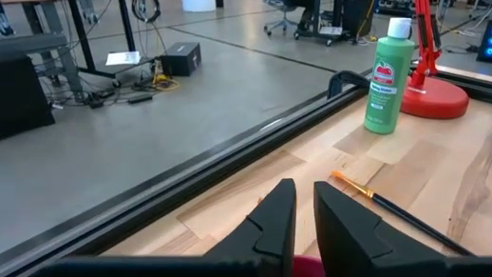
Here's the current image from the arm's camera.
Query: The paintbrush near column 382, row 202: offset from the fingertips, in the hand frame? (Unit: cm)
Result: 10.3 to the right, then 12.2 down, then 19.2 forward
